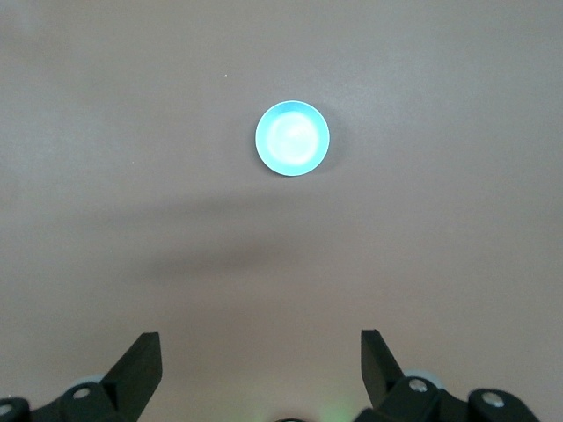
The blue bowl is approximately 12.4cm in width.
The blue bowl lies at roughly 58.8cm from the camera.
